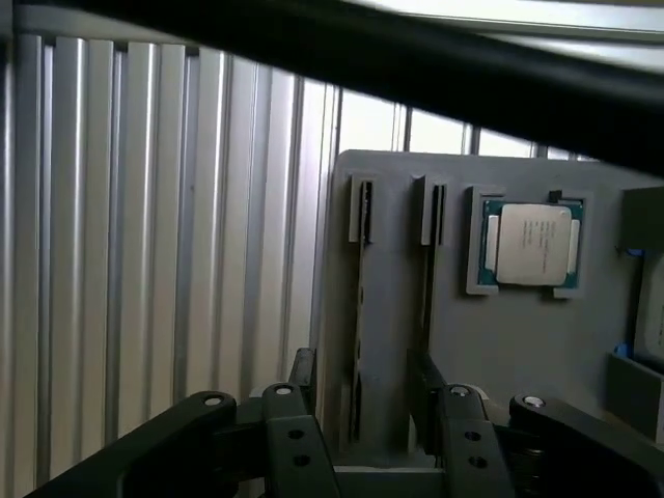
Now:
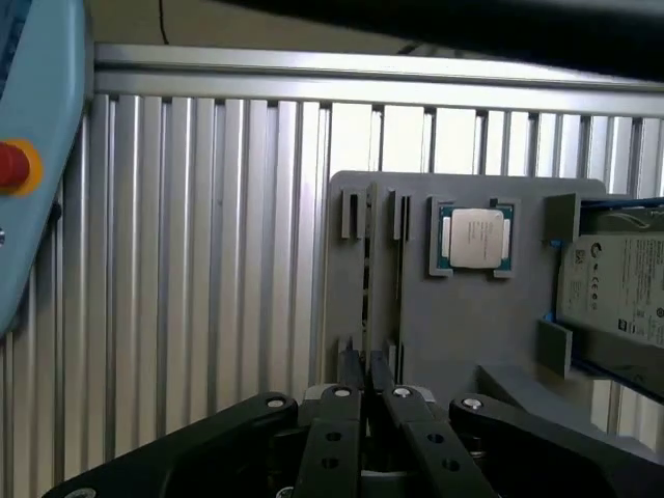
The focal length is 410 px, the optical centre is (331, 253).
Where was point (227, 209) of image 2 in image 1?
[200, 194]
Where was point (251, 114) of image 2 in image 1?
[235, 69]
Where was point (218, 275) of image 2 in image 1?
[187, 282]
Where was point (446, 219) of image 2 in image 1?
[493, 217]
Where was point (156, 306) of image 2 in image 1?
[104, 320]
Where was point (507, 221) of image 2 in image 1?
[576, 222]
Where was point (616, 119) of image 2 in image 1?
out of view
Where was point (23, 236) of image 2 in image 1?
out of view
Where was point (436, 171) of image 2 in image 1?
[481, 153]
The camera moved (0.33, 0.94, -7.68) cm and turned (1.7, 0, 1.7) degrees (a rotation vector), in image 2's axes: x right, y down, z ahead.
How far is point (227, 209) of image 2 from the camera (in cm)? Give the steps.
Match in image 1: (200, 194)
Lens distortion: small
Corrected for the turn = (200, 194) rotated by (-1.7, 0, -1.7) degrees = (199, 210)
Parallax in x = 199 − 227 = -28 px
Pixels from centre = 199 − 331 = -132 px
Depth = (focal length × move right − pixels from centre × move ahead) / parallax = (410 × 0.33 − (-132) × (-7.68)) / (-28) = (135.3 − 1013.76) / (-28) = -878.46 / (-28) = 31.4 cm
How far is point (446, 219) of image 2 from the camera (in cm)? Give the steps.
Match in image 1: (493, 217)
Lens distortion: small
Corrected for the turn = (493, 217) rotated by (-1.7, 0, -1.7) degrees = (492, 224)
Parallax in x = 492 − 446 = 46 px
Pixels from centre = 492 − 331 = 161 px
Depth = (focal length × move right − pixels from centre × move ahead) / parallax = (410 × 0.33 − 161 × (-7.68)) / 46 = (135.3 − (-1236.48)) / 46 = 1371.78 / 46 = 29.8 cm
